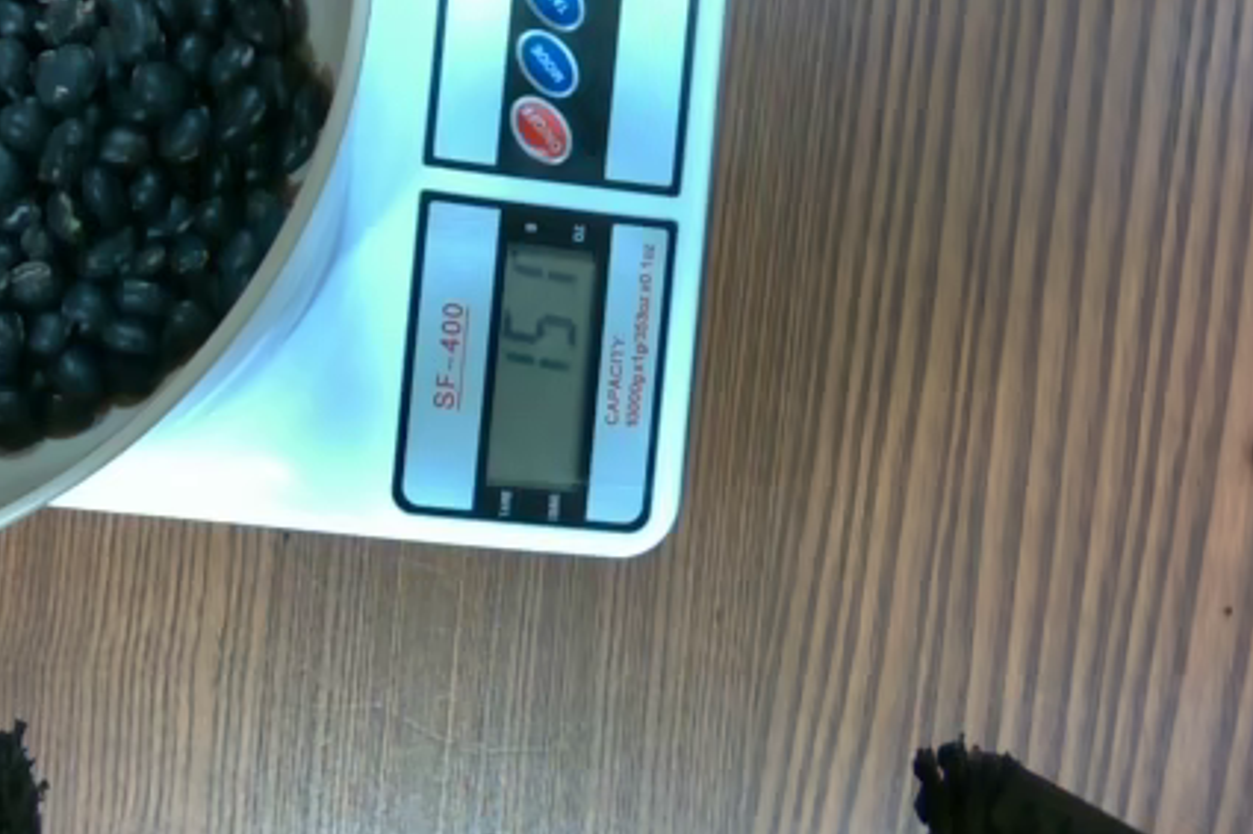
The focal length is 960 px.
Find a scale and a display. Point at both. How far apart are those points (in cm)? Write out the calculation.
Scale: pixel (458, 411), depth ≈ 20.2 cm
Display: pixel (538, 411), depth ≈ 20.4 cm
Offset in the image plane ≈ 1.7 cm
Depth offset = 20.4 - 20.2 = 0.2 cm
Total distance = √(offset in the image plane² + depth offset²) = √(1.7² + 0.2²) = 1.7 cm
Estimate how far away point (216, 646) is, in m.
0.223
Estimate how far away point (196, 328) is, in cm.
17.9
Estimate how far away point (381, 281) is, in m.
0.200
